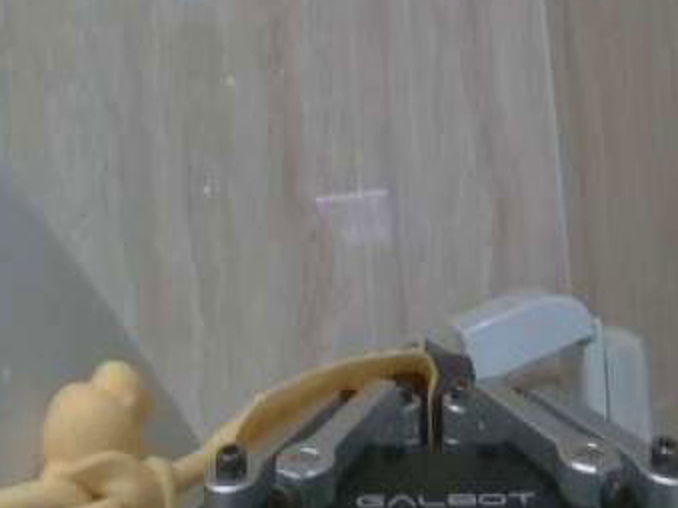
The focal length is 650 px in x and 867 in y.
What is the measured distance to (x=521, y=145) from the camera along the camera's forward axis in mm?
610

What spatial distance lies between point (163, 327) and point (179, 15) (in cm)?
21.1

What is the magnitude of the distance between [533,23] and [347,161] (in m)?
0.211

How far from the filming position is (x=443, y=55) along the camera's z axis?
0.610 meters

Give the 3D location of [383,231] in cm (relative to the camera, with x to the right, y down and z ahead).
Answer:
(4.3, -1.7, 60.7)

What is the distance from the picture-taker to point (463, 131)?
0.610 metres

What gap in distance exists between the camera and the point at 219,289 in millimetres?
595

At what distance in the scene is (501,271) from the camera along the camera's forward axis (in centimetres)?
61.0

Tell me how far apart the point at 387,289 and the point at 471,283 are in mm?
80

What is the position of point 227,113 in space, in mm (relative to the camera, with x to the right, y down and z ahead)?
(-100, -98, 598)

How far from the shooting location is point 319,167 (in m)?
0.603

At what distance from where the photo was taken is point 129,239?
0.592m

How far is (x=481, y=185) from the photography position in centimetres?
61.0

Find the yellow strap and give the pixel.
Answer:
(327, 391)

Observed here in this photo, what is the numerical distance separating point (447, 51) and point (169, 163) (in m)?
0.269
